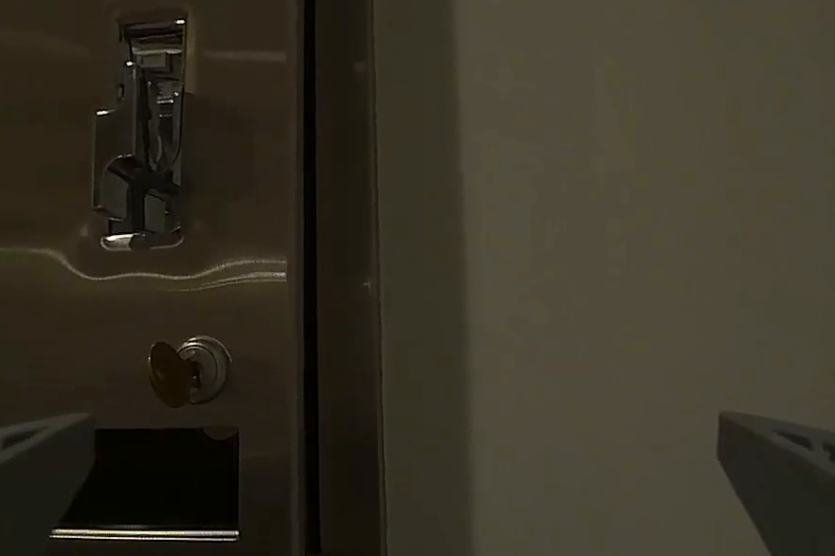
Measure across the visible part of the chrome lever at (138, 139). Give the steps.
Actual size ≈ 8.4 cm
Endpoints: (137, 248), (140, 24)
Apparent size = sqrt((140 - 137)^2 + (248 - 24)^2) = 224 px
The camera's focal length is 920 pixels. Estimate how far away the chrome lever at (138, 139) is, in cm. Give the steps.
Depth = focal length * actual size / apparent size = 920 * 8.4 / 224 = 34.5 cm
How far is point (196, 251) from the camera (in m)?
0.316
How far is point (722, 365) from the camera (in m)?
0.341
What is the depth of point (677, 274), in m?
0.351
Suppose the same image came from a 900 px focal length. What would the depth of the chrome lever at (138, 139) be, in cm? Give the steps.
Depth = focal length * actual size / apparent size = 900 * 8.4 / 224 = 33.8 cm
